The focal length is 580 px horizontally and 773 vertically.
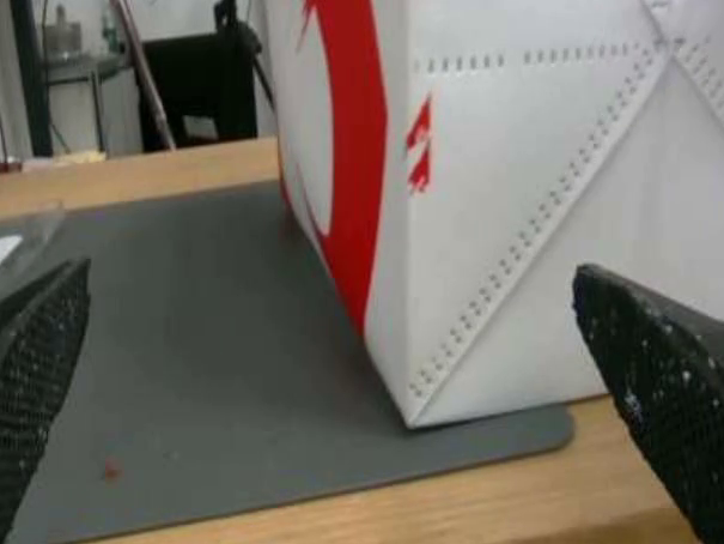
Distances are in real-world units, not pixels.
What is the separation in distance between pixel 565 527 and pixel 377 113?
0.119 metres

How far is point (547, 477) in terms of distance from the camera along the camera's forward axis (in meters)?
0.208

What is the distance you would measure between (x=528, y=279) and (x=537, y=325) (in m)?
0.014

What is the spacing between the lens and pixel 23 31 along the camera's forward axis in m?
1.253

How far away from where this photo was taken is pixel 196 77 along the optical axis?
8.605 ft

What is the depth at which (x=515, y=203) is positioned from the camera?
212mm

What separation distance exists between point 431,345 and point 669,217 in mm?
95

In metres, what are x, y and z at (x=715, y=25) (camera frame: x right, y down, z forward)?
(0.121, -0.064, 0.218)

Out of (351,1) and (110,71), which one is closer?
(351,1)

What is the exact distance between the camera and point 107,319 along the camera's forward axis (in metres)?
0.335

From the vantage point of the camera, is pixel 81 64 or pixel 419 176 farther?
pixel 81 64

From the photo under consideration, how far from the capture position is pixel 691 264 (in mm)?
237

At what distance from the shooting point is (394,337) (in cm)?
22.4

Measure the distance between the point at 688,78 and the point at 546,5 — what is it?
5.9 cm

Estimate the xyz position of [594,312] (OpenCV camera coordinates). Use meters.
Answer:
(0.046, 0.006, 0.124)

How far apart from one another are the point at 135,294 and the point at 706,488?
33.4cm

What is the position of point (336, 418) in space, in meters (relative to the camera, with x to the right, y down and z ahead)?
(-0.011, 0.045, 0.242)

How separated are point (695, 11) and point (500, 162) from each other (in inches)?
3.08

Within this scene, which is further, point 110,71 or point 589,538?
point 110,71

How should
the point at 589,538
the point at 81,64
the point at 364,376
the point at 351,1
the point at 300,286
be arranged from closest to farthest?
the point at 589,538, the point at 351,1, the point at 364,376, the point at 300,286, the point at 81,64

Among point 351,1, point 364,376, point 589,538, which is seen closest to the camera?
point 589,538

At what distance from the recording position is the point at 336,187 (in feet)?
0.873

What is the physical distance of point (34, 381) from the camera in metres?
0.093
